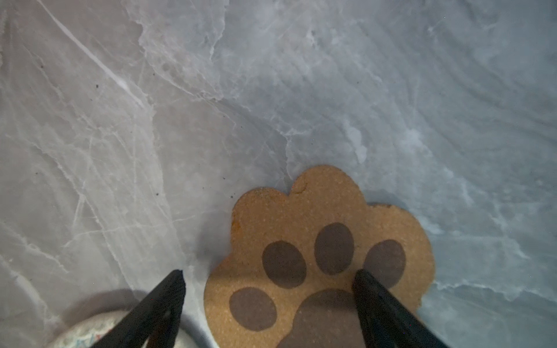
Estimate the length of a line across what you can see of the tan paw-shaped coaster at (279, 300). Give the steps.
Physical size ≈ 10.5 cm
Edge pixels: (227, 256), (432, 256)
Size in pixels = 432 - 227 = 205 px
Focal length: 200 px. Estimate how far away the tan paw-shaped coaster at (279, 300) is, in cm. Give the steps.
Distance = focal length × physical size / size in pixels = 200 × 10.5 / 205 = 10.2 cm
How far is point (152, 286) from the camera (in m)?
0.11
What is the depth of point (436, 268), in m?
0.10
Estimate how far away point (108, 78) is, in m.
0.12
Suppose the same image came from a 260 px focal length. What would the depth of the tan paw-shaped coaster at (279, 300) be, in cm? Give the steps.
Distance = focal length × physical size / size in pixels = 260 × 10.5 / 205 = 13.3 cm
